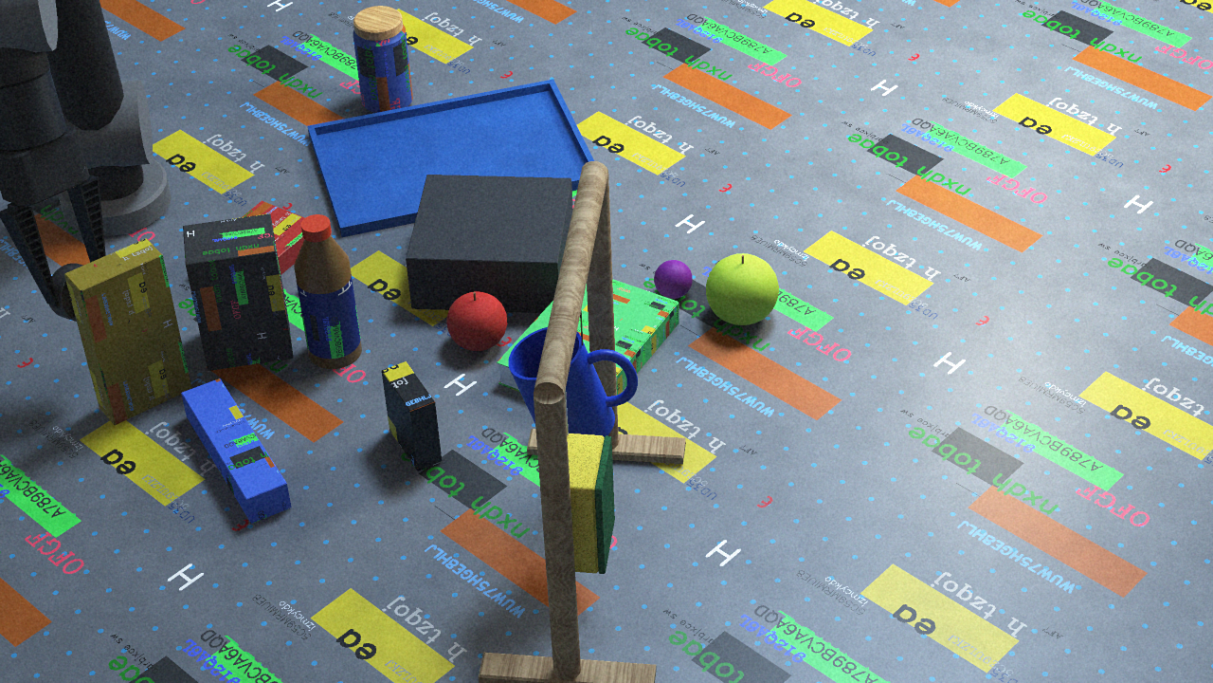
Question: What's the distance from my viewpoint to the box at column 489, row 240?
Answer: About 2.27m.

Question: How far from the camera would you say the jar at column 382, row 59 is?
Answer: About 2.53m.

Question: Tell me if the sponge at column 591, row 500 is beyond 3m from the camera.
Answer: No.

